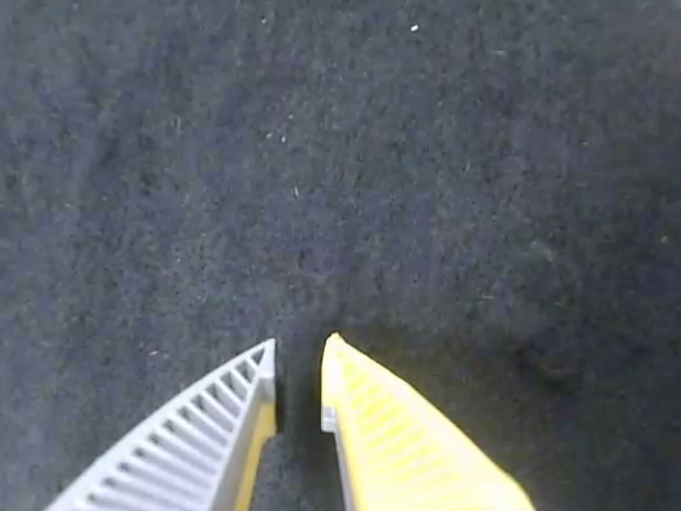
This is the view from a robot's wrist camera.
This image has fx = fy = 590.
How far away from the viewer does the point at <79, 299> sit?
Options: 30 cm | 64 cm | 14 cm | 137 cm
14 cm
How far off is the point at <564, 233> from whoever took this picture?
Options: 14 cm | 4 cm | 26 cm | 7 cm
14 cm
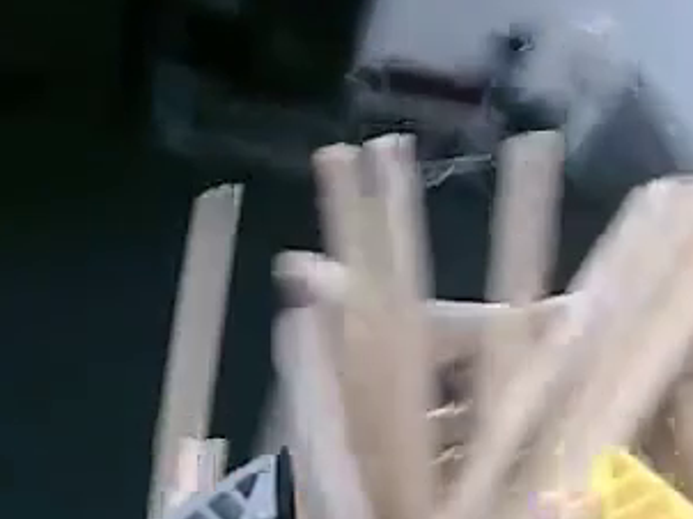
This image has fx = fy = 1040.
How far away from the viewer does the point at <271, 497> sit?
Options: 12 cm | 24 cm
12 cm
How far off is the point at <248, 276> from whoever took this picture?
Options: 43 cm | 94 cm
43 cm
